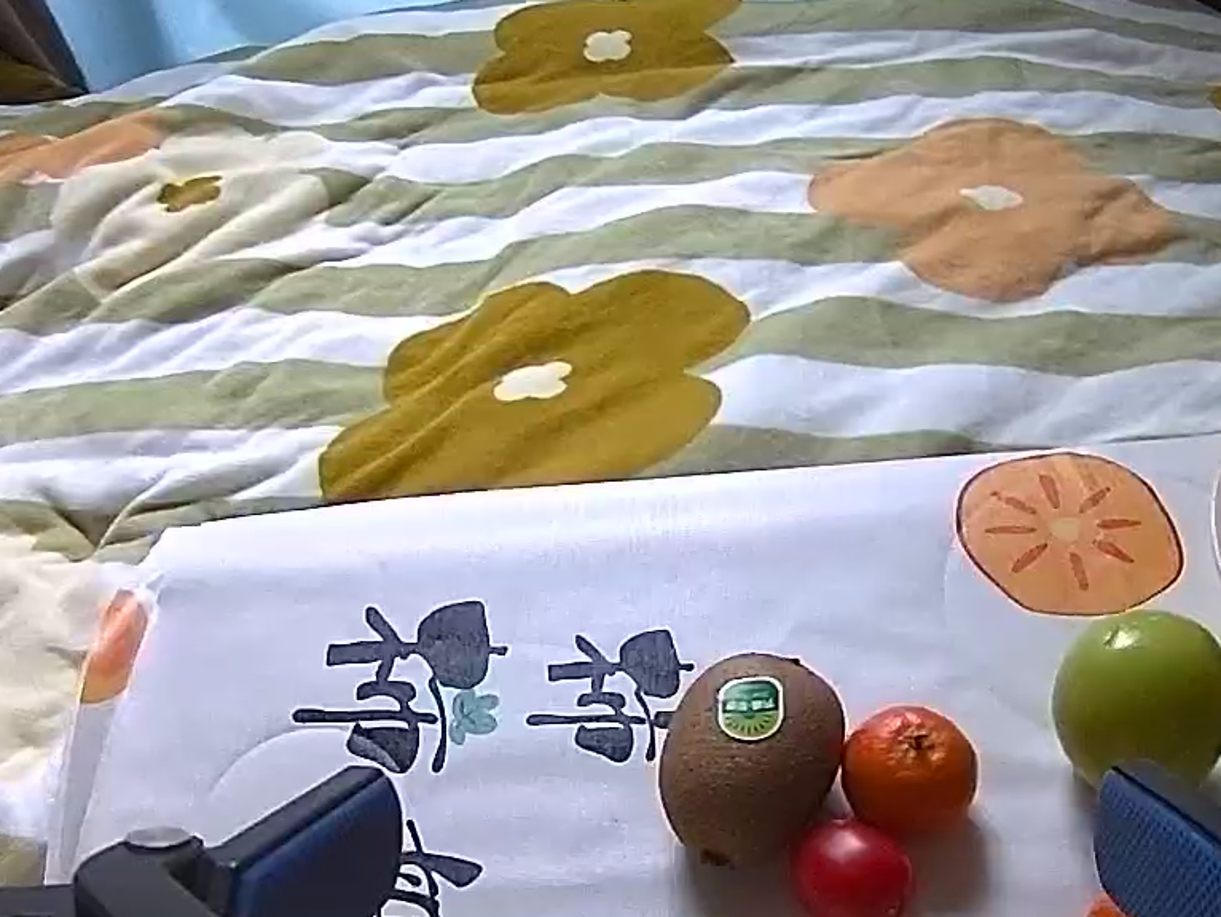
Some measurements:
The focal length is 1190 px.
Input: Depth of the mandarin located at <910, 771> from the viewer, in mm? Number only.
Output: 318
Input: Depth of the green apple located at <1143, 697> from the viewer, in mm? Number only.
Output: 314
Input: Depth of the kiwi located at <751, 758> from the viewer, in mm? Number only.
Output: 313
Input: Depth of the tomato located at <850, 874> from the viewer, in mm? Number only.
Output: 300
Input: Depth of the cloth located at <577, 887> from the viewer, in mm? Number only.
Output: 322
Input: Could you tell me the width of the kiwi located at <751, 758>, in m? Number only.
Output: 0.047
